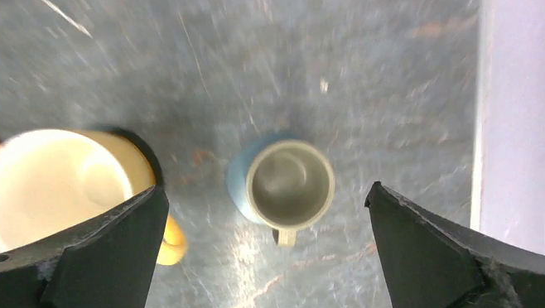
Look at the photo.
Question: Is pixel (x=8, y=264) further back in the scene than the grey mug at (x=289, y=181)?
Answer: No.

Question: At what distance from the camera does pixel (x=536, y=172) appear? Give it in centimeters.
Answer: 31.9 cm.

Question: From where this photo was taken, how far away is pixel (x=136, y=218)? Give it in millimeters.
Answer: 116 mm.

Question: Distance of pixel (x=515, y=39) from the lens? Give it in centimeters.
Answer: 32.5 cm.

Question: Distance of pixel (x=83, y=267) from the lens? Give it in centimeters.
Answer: 8.4 cm.

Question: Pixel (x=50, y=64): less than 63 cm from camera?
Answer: Yes.

